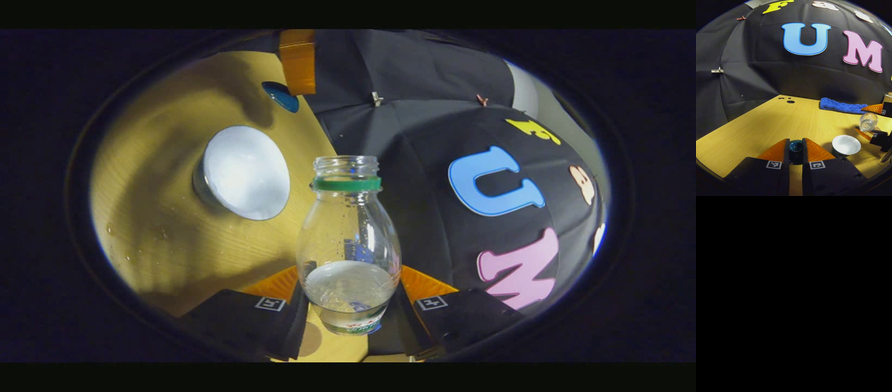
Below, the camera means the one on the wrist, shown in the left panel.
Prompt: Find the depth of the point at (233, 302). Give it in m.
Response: That's 0.06 m.

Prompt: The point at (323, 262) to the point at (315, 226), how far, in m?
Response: 0.02 m or so.

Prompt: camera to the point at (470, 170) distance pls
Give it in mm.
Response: Approximately 400 mm.

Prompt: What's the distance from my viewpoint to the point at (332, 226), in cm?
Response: 9 cm or so.

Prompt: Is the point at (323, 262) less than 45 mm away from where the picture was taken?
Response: nope

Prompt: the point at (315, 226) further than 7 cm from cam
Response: yep

